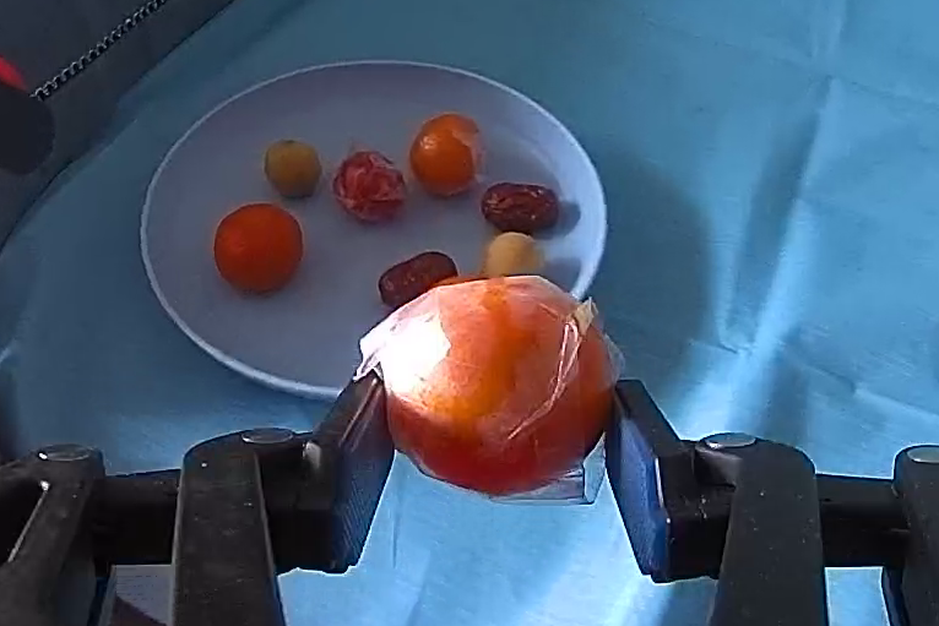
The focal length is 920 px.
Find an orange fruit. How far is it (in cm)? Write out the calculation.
Pixel: (260, 243)
Edges: (212, 248), (302, 248)
Size in the image = 302 - 212 = 90 px
Actual size ~ 3.8 cm
Distance from the camera = focal length * actual size / size in the image = 920 * 3.8 / 90 = 38.8 cm
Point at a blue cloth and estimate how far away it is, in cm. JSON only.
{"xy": [900, 210], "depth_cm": 43.1}
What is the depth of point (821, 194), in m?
0.44
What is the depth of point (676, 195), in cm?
43.9
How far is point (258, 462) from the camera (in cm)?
9.0
